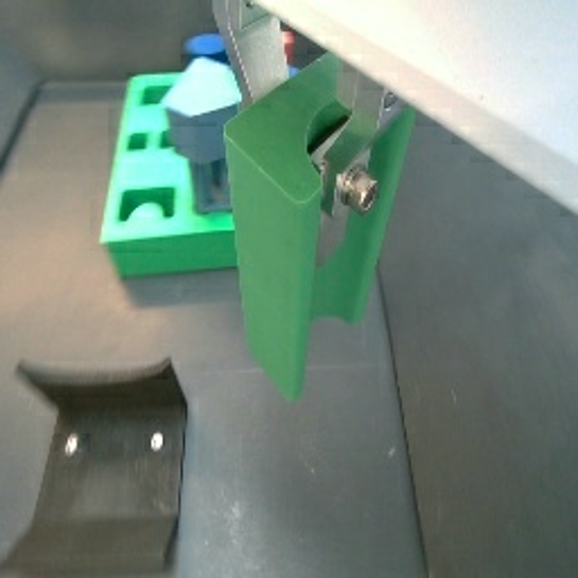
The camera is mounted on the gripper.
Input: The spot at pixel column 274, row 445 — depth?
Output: From where the picture was taken, the spot at pixel column 274, row 445 is about 12.8 in away.
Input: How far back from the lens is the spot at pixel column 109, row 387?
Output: Relative to the camera, the spot at pixel column 109, row 387 sits at a depth of 11.6 in.
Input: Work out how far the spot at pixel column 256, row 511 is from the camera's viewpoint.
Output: From the viewpoint of this photo, the spot at pixel column 256, row 511 is 11.9 in away.
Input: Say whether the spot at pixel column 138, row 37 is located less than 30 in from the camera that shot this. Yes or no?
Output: yes
